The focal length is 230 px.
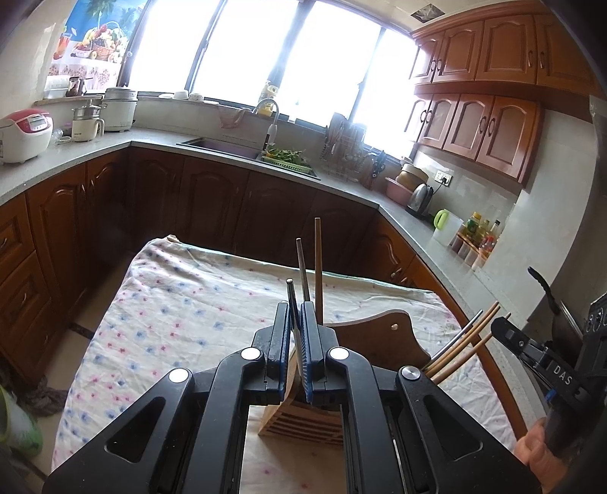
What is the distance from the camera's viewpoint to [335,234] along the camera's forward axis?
129.5 cm

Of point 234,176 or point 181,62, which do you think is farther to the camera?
point 181,62

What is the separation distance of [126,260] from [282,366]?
1561mm

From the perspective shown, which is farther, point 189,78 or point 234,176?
point 189,78

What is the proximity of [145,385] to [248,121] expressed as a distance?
160.4cm

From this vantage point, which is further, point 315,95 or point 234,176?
point 315,95

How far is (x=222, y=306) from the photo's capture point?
36.1cm

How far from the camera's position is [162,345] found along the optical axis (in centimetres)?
25.9

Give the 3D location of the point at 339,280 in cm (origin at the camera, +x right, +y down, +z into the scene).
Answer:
(10.5, 6.8, 51.0)

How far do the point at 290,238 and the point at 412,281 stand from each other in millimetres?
702

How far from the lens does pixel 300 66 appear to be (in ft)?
4.606

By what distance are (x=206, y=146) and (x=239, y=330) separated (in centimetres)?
138.2

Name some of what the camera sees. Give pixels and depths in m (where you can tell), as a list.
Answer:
- wooden utensil holder (304, 422): 0.164 m
- dark metal chopstick (292, 304)
- cloth-covered tabletop (182, 304): 0.332 m

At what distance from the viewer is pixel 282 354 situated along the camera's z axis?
0.272ft

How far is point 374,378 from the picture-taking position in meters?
0.065

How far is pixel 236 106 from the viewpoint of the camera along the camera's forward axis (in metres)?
1.505

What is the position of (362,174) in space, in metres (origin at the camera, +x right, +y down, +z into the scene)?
(0.488, -0.516, 1.519)

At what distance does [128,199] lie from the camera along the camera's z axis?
109.7 cm
